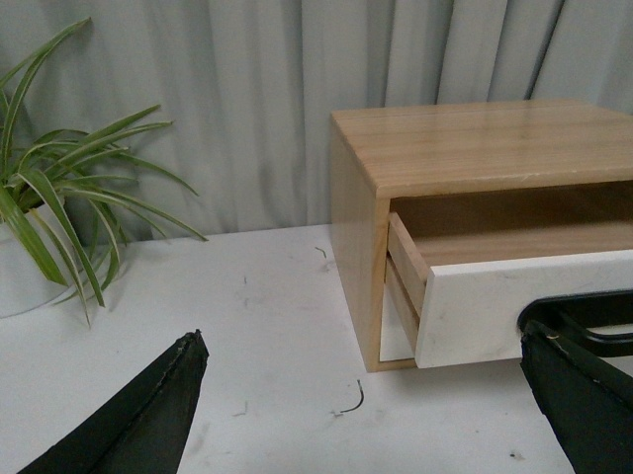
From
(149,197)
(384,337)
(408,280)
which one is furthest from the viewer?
(149,197)

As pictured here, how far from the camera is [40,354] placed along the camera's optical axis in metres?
0.416

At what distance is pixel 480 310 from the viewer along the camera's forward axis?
0.749ft

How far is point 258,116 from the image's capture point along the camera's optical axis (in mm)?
538

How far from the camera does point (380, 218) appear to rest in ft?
0.991

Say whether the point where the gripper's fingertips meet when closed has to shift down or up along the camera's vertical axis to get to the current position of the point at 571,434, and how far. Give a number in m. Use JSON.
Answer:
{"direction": "down", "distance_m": 0.020}

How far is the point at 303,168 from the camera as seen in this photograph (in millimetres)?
590

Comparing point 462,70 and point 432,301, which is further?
point 462,70

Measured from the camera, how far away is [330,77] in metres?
0.514

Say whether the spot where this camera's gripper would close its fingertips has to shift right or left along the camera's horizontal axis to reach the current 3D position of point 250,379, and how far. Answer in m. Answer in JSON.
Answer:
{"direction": "left", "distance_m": 0.073}

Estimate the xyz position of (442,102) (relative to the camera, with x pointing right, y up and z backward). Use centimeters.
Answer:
(17.4, 19.4, -54.3)

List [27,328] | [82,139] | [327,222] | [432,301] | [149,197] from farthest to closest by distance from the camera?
1. [327,222]
2. [149,197]
3. [82,139]
4. [27,328]
5. [432,301]

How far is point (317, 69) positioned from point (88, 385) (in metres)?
0.445

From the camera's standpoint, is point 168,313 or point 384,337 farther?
point 168,313

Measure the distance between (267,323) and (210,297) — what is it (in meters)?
0.090

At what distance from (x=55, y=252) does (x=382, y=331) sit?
1.278 feet

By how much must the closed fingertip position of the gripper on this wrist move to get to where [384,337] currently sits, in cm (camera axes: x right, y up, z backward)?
(5.4, -6.7, -26.6)

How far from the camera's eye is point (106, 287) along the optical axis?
50.9 cm

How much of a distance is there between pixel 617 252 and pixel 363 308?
0.679 feet

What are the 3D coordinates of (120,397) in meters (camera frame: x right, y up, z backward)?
(-0.037, -0.030, -0.074)

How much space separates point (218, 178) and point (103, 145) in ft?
0.503

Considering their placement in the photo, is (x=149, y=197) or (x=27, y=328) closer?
(x=27, y=328)

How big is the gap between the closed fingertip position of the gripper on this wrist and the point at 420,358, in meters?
0.165

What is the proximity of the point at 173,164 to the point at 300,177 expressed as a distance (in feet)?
0.599

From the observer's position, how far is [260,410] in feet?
1.172

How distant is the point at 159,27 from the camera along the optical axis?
1.540ft

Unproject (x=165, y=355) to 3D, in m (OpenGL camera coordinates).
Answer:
(-0.033, -0.025, -0.086)
